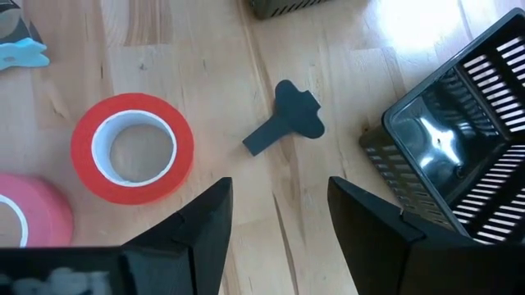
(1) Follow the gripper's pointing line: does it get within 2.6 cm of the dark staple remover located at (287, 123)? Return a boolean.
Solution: True
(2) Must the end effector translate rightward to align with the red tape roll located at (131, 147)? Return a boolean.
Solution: False
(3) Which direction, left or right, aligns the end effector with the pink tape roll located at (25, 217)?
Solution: Left
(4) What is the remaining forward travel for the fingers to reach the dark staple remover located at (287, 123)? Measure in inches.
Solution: Approx. 2.1 in
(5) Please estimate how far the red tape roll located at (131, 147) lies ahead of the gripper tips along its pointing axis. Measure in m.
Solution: Approx. 0.058 m
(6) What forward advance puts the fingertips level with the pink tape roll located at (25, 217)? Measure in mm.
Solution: Approx. 10 mm
